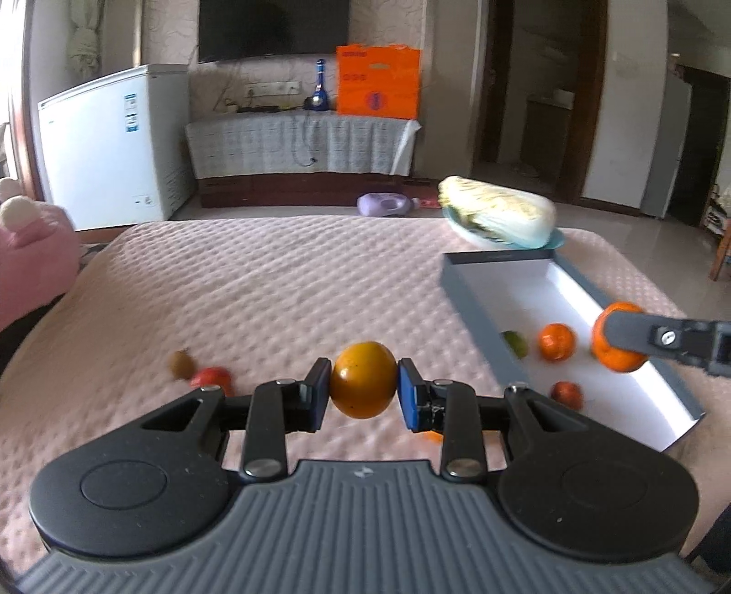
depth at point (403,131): 5.2 feet
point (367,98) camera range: 5.0 feet
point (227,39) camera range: 4.9 feet
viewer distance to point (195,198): 6.2 feet
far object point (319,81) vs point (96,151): point (319,81)
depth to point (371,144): 5.4 feet
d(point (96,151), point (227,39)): 3.2 feet
